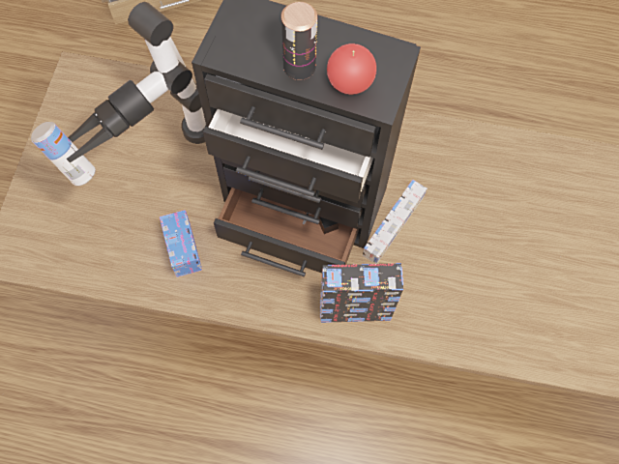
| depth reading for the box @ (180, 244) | 1.59 m. |
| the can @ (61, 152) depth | 1.39 m. |
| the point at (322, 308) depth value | 1.50 m. |
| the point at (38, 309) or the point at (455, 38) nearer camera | The point at (38, 309). |
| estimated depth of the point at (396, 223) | 1.64 m. |
